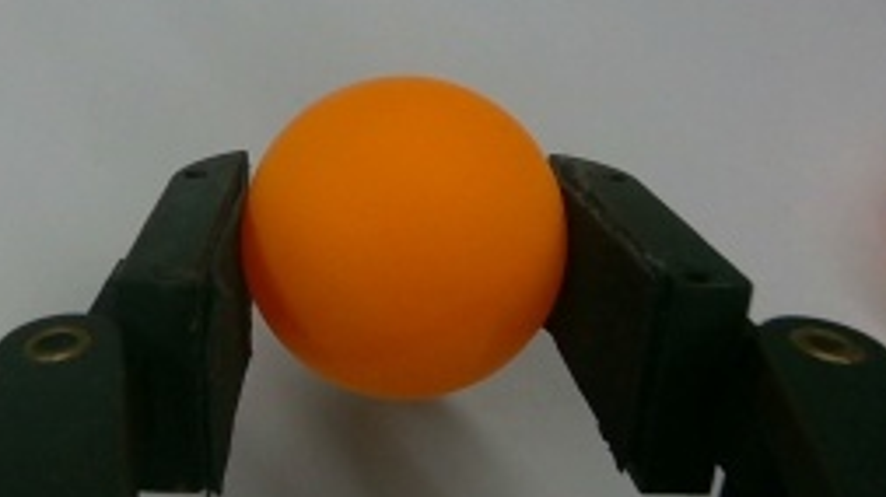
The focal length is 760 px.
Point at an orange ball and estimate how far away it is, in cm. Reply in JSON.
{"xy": [404, 232], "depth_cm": 6.9}
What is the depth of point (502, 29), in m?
0.172
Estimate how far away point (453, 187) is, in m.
0.071
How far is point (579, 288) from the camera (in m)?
0.085
